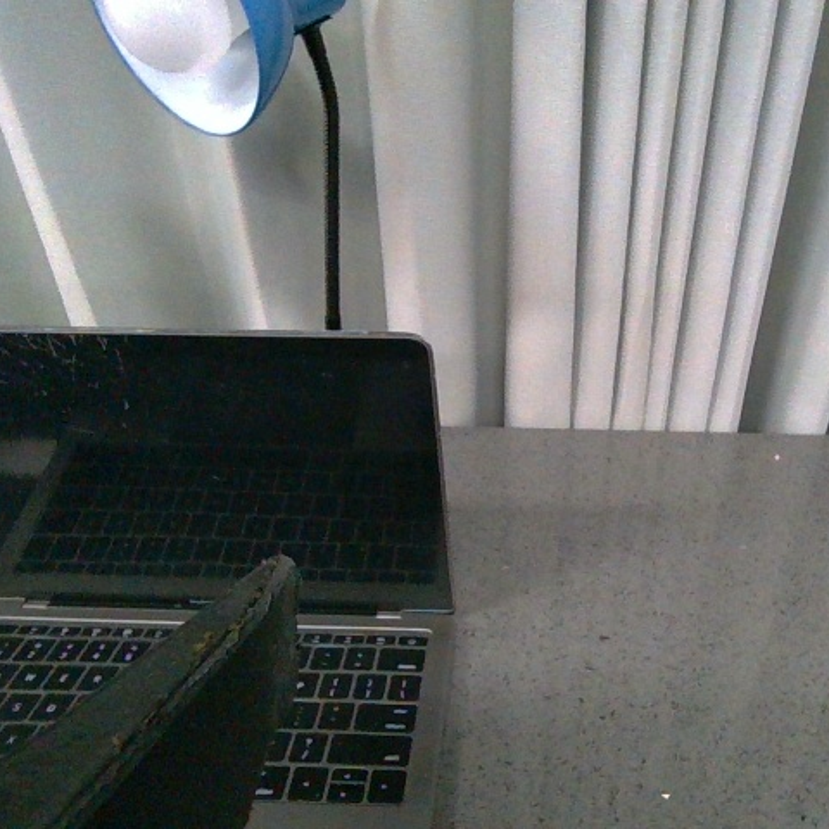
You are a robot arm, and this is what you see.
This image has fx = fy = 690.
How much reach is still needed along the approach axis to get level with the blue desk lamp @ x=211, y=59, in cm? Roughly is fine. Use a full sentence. The gripper's remaining advance to be level with the blue desk lamp @ x=211, y=59 is 33 cm.
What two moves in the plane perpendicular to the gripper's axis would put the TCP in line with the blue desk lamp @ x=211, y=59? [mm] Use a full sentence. Aligning the claw with the blue desk lamp @ x=211, y=59 in the gripper's own frame takes 165 mm left and 56 mm up.
